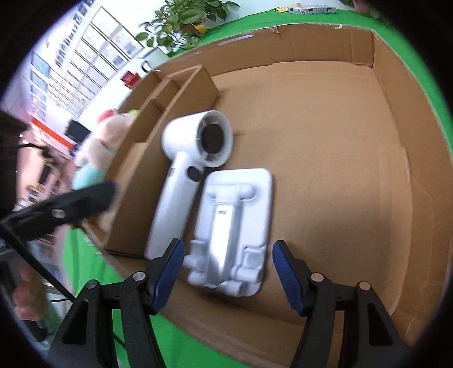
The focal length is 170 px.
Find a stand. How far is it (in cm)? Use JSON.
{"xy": [234, 224], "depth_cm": 12.0}
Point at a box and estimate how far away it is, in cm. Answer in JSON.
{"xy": [325, 119], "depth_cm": 14.0}
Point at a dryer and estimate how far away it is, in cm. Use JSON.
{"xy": [192, 161], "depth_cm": 14.8}
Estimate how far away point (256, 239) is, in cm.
11.4
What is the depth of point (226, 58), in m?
0.24
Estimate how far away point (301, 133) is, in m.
0.15
